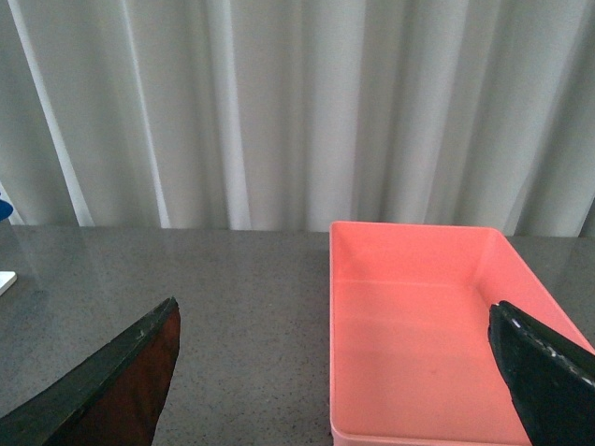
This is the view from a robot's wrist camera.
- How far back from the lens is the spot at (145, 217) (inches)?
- The depth of the spot at (145, 217) is 30.0 in.
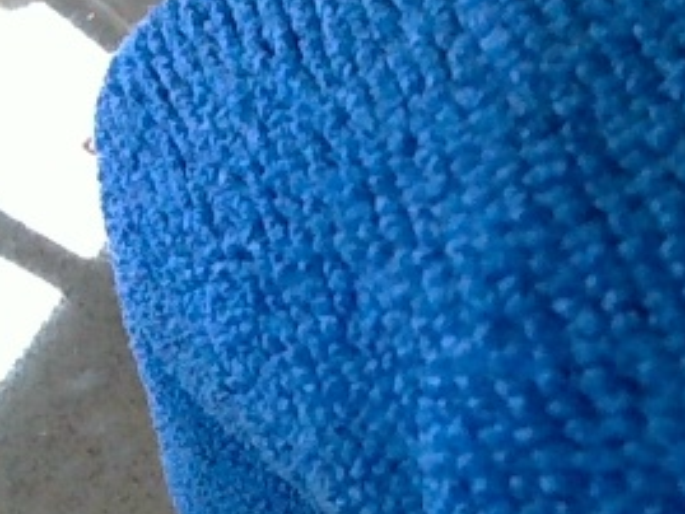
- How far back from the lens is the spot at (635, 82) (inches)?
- The depth of the spot at (635, 82) is 2.4 in.
